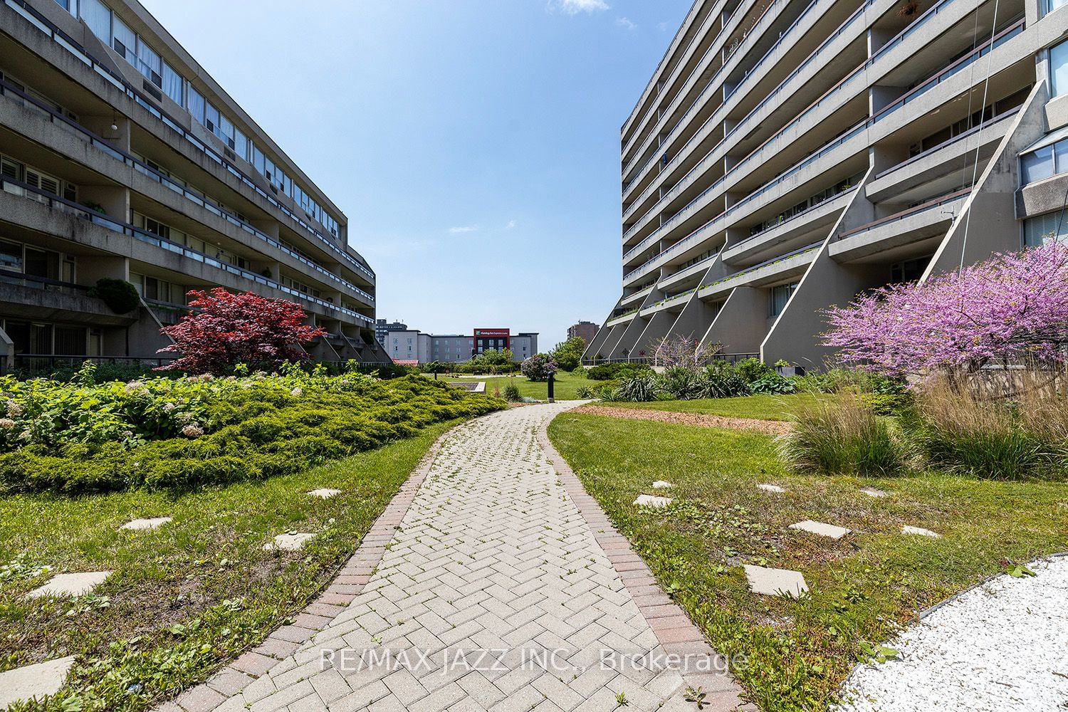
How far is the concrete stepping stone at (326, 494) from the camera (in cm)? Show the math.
Endpoints: (308, 492), (338, 494)
Real span ≈ 34.3 cm
Span in pixels = sqrt((338 - 308)^2 + (494 - 492)^2) = 30 px
Focal length ≈ 460 px
Depth = focal length * real span / span in pixels = 460 * 34.3 / 30 = 525.9 cm
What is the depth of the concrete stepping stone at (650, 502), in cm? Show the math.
Endpoints: (635, 499), (670, 503)
Real span ≈ 37.4 cm
Span in pixels = sqrt((670 - 635)^2 + (503 - 499)^2) = 35 px
Depth = focal length * real span / span in pixels = 460 * 37.4 / 35 = 491.5 cm
